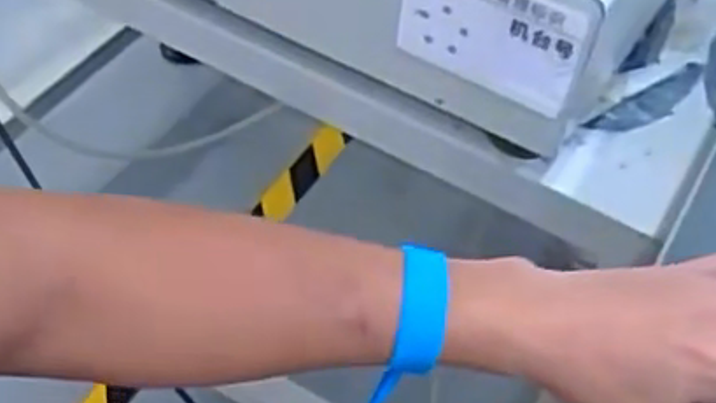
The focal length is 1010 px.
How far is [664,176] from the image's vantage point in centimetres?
72.0

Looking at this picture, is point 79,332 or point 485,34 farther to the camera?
point 485,34

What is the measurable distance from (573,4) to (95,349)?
35.7 centimetres

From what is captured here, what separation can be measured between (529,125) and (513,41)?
70 millimetres

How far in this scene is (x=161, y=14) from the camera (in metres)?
0.828

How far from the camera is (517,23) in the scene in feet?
2.076

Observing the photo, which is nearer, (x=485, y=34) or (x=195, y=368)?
(x=195, y=368)

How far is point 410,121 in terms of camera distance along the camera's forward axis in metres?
0.750

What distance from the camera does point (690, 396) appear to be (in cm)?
42.9

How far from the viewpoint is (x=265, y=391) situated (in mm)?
1143

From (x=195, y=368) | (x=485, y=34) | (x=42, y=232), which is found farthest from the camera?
(x=485, y=34)

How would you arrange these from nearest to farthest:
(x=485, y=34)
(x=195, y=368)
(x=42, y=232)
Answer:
(x=42, y=232) → (x=195, y=368) → (x=485, y=34)

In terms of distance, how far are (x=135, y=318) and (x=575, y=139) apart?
43.2cm

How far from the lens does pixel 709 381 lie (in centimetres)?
42.8

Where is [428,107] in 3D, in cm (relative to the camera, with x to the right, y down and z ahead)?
(5.0, -6.5, 72.9)

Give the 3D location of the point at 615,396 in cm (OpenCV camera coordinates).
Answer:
(11.3, 8.5, 43.5)

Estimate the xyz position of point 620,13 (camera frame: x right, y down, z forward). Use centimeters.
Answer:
(19.9, -14.1, 78.8)

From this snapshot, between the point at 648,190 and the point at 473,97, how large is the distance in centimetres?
14.0

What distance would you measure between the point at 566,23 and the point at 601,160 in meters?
0.149

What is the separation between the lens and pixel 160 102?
5.437 ft

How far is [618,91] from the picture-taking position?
772 mm

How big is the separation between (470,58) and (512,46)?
0.036 meters
